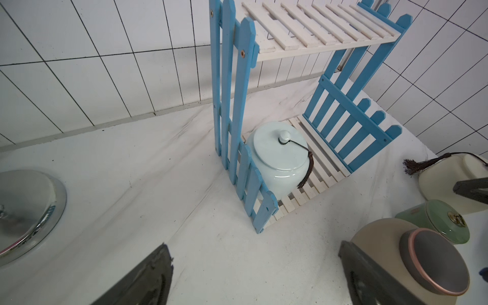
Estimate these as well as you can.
- the green canister forward separation from the fingertips along the gripper's axis: 184 mm.
- the green canister L/R of the fingertips: Right.
